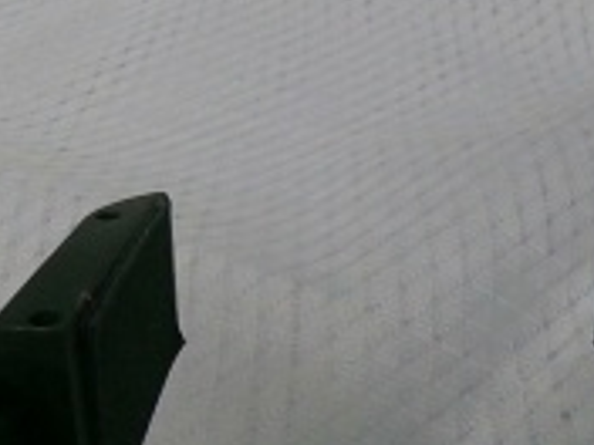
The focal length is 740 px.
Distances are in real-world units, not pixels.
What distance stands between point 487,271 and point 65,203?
95 millimetres

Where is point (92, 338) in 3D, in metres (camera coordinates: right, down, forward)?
(-0.020, 0.011, 0.072)

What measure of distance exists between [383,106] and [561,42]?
62 mm

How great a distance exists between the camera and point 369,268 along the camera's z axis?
158mm

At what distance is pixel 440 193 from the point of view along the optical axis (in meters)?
0.172

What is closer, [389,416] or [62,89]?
[389,416]

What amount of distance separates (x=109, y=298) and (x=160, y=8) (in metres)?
0.167

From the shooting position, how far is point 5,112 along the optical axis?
19.5 cm

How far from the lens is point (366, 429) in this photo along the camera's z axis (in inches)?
5.30

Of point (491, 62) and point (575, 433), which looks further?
point (491, 62)

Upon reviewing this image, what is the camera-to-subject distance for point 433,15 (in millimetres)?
220

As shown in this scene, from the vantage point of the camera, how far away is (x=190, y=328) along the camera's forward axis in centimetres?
14.9

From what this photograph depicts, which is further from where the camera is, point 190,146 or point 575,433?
point 190,146

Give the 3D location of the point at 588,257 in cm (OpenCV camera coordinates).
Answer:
(6.5, 0.8, 16.0)

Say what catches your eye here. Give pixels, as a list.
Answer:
- mesh (288, 69)

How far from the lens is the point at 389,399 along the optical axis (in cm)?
13.9

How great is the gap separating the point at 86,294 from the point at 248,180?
104 millimetres

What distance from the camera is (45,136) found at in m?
0.188
